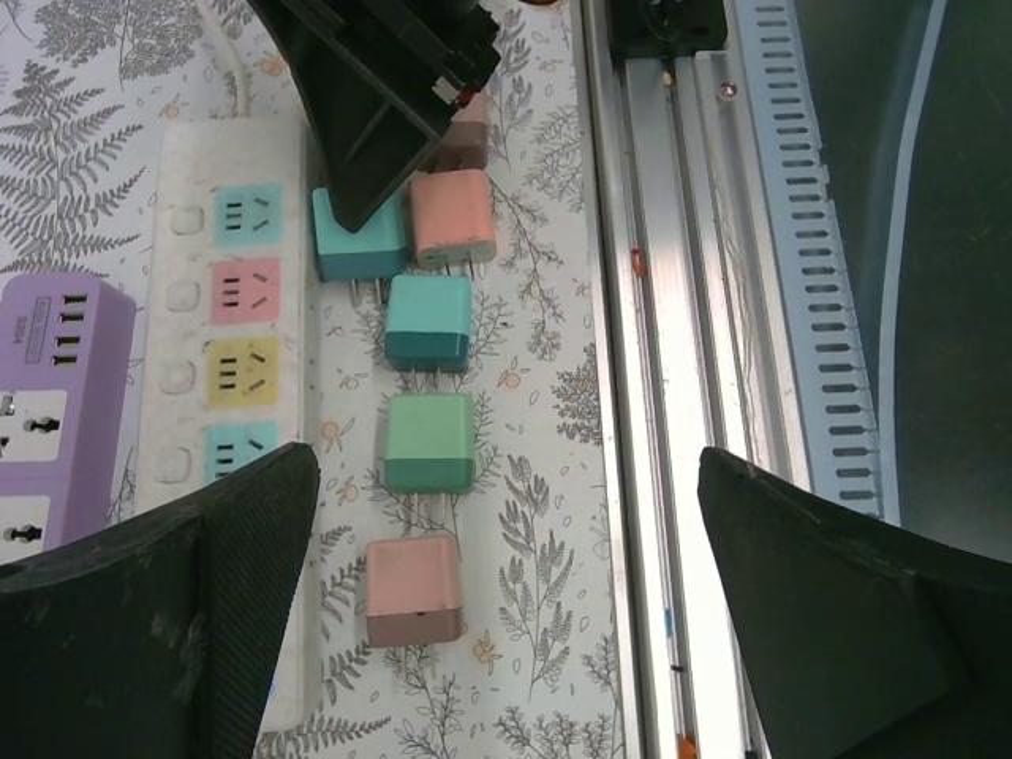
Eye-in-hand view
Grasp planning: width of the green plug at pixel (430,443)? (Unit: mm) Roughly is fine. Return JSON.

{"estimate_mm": 43}

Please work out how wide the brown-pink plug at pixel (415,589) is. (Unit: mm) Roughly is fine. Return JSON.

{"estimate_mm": 41}

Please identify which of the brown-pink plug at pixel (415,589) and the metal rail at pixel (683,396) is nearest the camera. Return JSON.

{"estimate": "brown-pink plug"}

